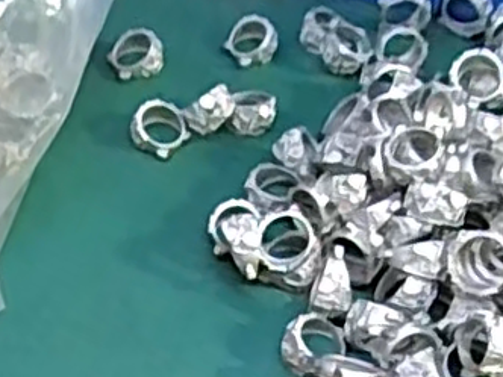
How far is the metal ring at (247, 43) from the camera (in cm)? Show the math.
Edge pixels: (222, 44), (278, 44)
Physical size ≈ 2.8 cm
Size in pixels = 278 − 222 = 56 px
Focal length ≈ 910 px
Depth = focal length × physical size ÷ size in pixels = 910 × 2.8 ÷ 56 = 45.5 cm
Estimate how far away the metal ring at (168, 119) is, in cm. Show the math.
Edge pixels: (139, 105), (179, 147)
Physical size ≈ 2.7 cm
Size in pixels = √((179 − 139)² + (147 − 105)²) = 58 px
Depth = focal length × physical size ÷ size in pixels = 910 × 2.7 ÷ 58 = 42.4 cm
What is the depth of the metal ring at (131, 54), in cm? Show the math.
Edge pixels: (106, 56), (164, 56)
Physical size ≈ 2.8 cm
Size in pixels = 164 − 106 = 58 px
Depth = focal length × physical size ÷ size in pixels = 910 × 2.8 ÷ 58 = 43.9 cm
